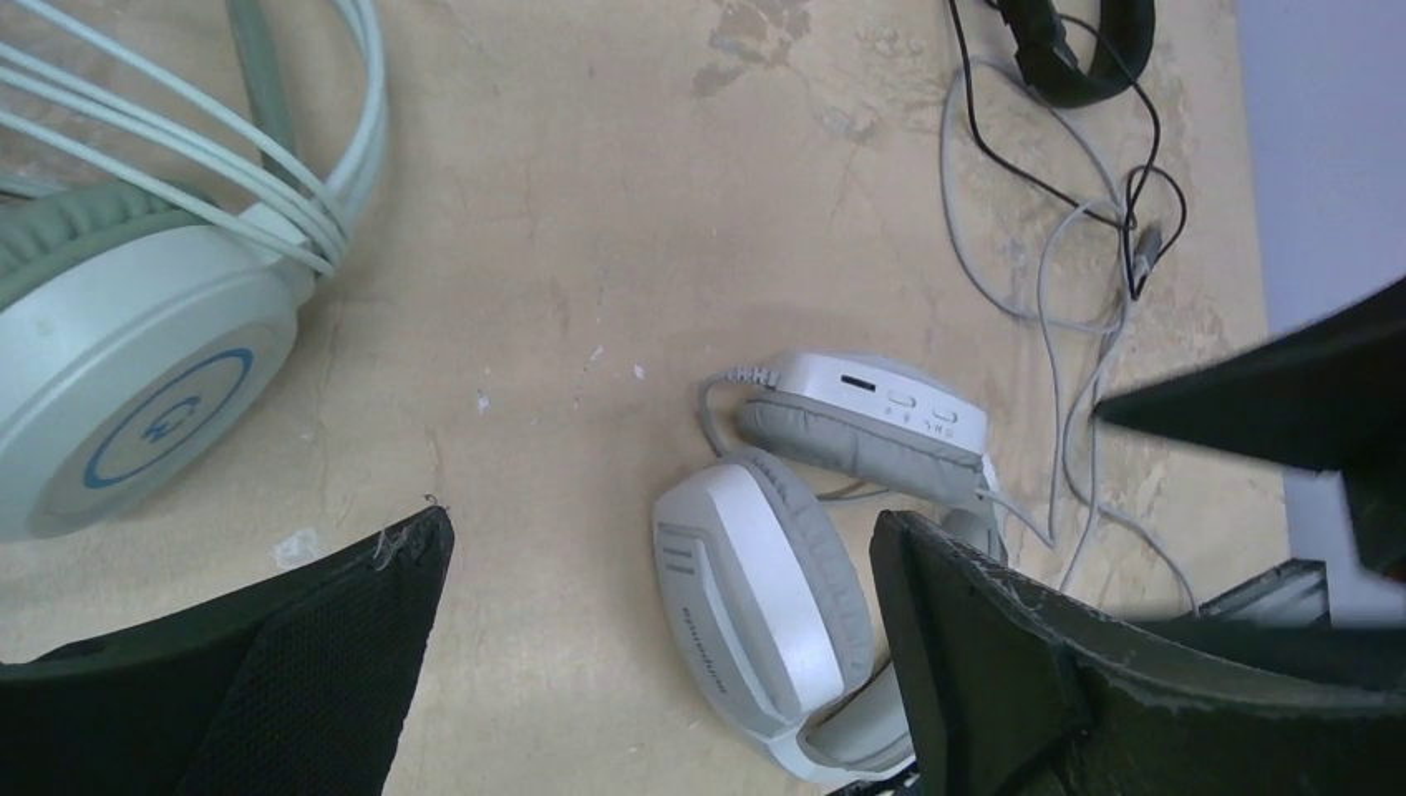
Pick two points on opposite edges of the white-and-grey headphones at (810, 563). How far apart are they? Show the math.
Actual size ≈ 16.1 cm
Edges: (736, 728), (901, 365)
Apparent size = sqrt((901 - 736)^2 + (728 - 365)^2) = 399 px
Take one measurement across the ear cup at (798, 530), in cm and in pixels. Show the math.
Actual size ≈ 9.4 cm
Edges: (756, 450), (871, 669)
Apparent size = sqrt((871 - 756)^2 + (669 - 450)^2) = 247 px
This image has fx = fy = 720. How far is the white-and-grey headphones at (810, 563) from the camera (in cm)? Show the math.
Distance from the camera = focal length * actual size / apparent size = 720 * 16.1 / 399 = 29.1 cm
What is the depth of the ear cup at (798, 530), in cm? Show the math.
Distance from the camera = focal length * actual size / apparent size = 720 * 9.4 / 247 = 27.4 cm
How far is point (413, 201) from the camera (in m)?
0.28
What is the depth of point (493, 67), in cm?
29.8
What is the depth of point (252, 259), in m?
0.19
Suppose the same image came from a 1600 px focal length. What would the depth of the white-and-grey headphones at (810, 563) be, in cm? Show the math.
Distance from the camera = focal length * actual size / apparent size = 1600 * 16.1 / 399 = 64.6 cm
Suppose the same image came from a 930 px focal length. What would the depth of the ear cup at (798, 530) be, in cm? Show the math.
Distance from the camera = focal length * actual size / apparent size = 930 * 9.4 / 247 = 35.4 cm
